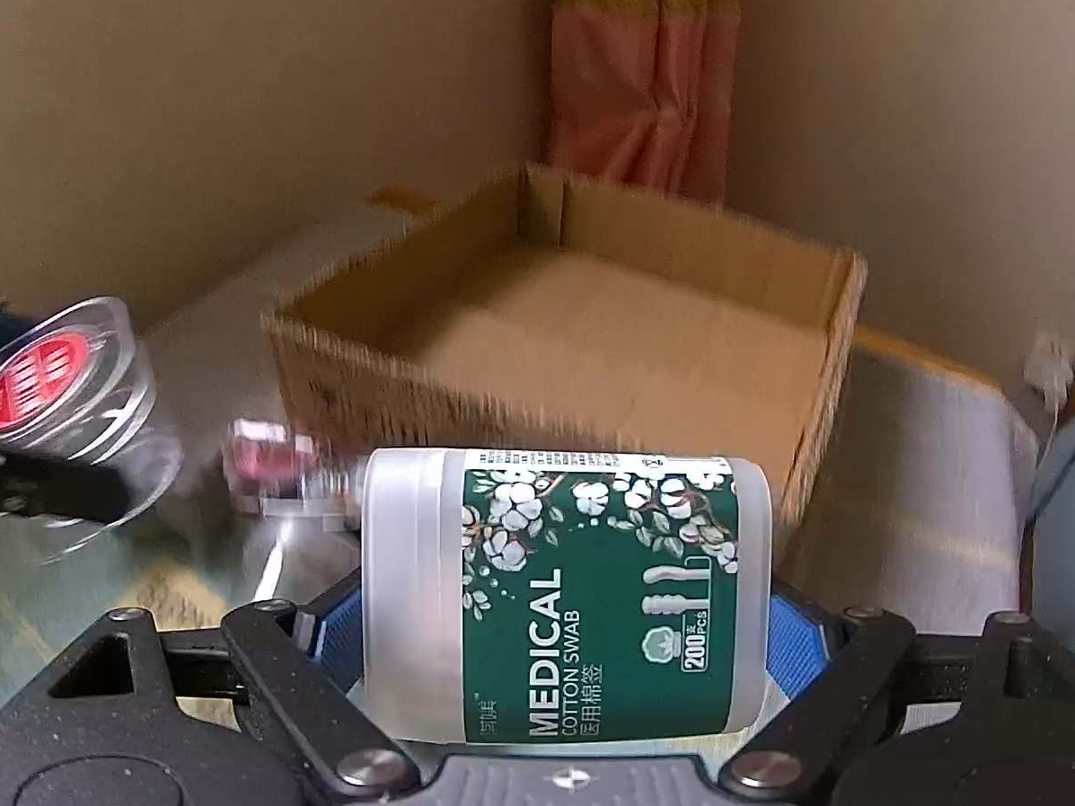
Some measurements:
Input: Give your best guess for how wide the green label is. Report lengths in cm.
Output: Approximately 4.8 cm
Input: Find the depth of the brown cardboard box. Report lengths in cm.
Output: Approximately 42.0 cm
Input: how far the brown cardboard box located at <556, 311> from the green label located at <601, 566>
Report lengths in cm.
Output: Approximately 32.2 cm
